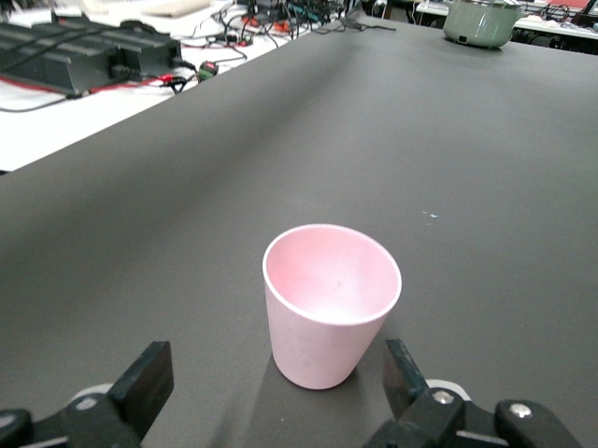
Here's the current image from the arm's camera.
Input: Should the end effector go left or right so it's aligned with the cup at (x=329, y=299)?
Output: Confirmed: right.
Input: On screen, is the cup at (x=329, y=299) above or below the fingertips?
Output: In the 2D image, the cup at (x=329, y=299) is above the fingertips.
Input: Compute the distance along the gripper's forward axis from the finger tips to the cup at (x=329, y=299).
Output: About 7.9 centimeters, forward only.
